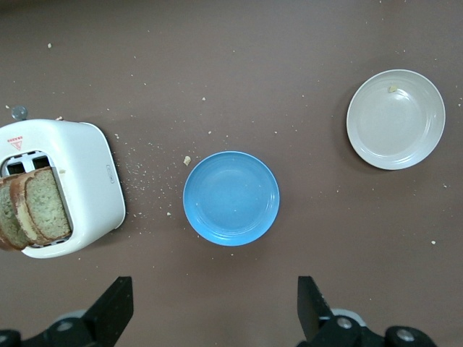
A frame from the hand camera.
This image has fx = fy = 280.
| gripper line-up move for the slice at (36,199) (m; positive means right and down) | [-0.270, -0.010] |
| TCP correction for the toaster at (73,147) (m; use signs: + is right and down) | [-0.250, -0.083] |
| end effector lateral offset to the blue plate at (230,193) (m; count right as positive) | 0.002 |
| claw tip to the bread at (13,238) distance (m) | 0.376 |
